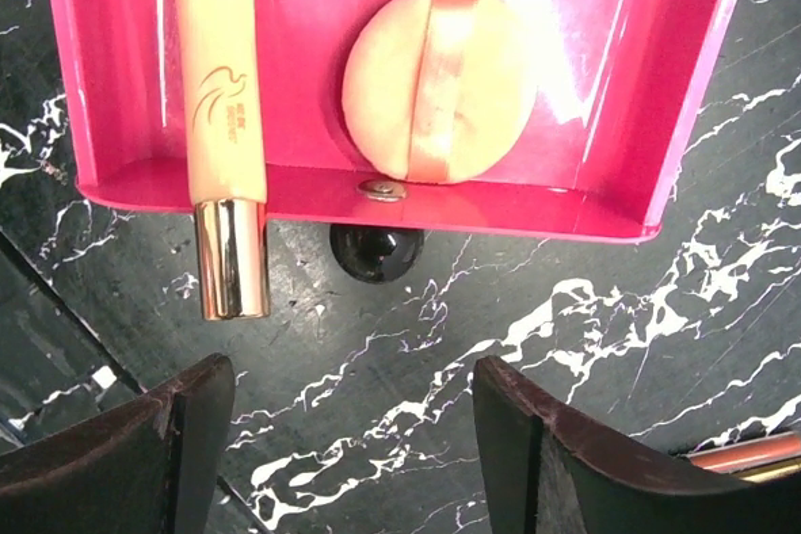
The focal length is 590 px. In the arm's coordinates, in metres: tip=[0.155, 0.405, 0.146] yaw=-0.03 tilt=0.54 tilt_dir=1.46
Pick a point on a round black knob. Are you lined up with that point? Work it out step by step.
Round black knob: at (377, 251)
Spot straight below the gripper: (345, 242)
Error right in the picture: about 0.009 m
Error up in the picture: about 0.018 m
Picture right, in the arm's axes = (cos(yaw), sin(yaw)) = (cos(-0.03), sin(-0.03)) = (1.000, -0.030)
Picture up, in the arm's axes = (-sin(yaw), cos(yaw)) = (0.030, 1.000)
Move = error right * picture right + error up * picture up = 0.009 * (1.000, -0.030) + 0.018 * (0.030, 1.000) = (0.010, 0.018) m
Target = tip + move = (0.155, 0.405) + (0.010, 0.018) = (0.165, 0.423) m
Distance to move = sqrt(0.010^2 + 0.018^2) = 0.021 m
Lined up (within 0.02 m)? 0.021 >= 0.02, so no
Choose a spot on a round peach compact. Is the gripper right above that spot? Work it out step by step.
Round peach compact: at (441, 64)
Spot straight below the gripper: (345, 242)
Error right in the picture: about 0.029 m
Error up in the picture: about 0.073 m
Picture right, in the arm's axes = (cos(yaw), sin(yaw)) = (cos(-0.03), sin(-0.03)) = (1.000, -0.030)
Picture up, in the arm's axes = (-sin(yaw), cos(yaw)) = (0.030, 1.000)
Move = error right * picture right + error up * picture up = 0.029 * (1.000, -0.030) + 0.073 * (0.030, 1.000) = (0.031, 0.072) m
Target = tip + move = (0.155, 0.405) + (0.031, 0.072) = (0.186, 0.477) m
Distance to move = sqrt(0.031^2 + 0.072^2) = 0.078 m
Lined up (within 0.02 m)? 0.078 >= 0.02, so no
